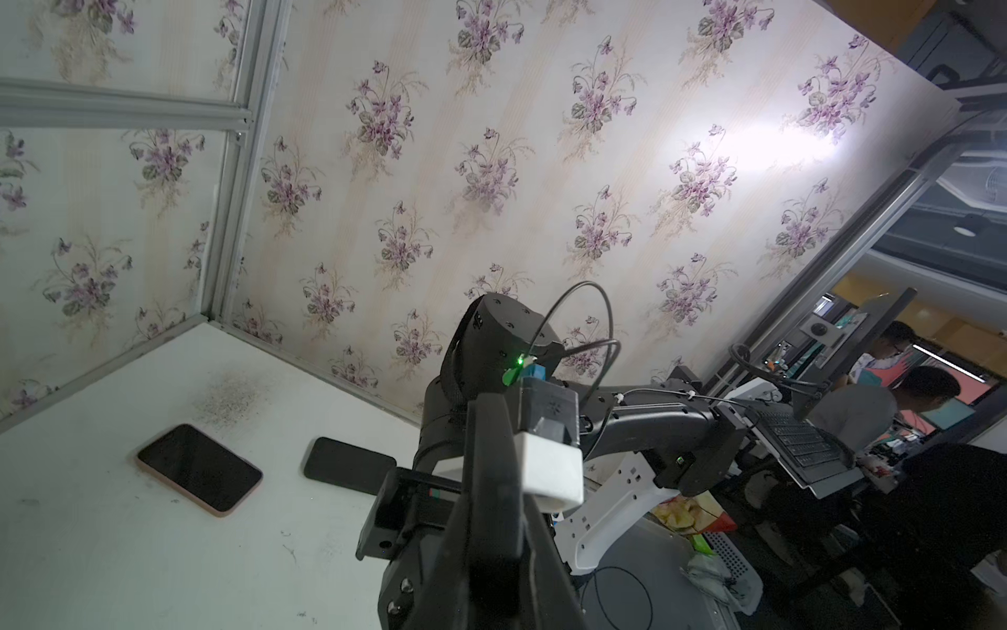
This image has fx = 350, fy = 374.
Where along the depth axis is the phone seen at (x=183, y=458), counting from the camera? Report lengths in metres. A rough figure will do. It's roughly 0.51 m from the lens.
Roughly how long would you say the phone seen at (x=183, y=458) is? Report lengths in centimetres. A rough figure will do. My estimate is 15 cm.
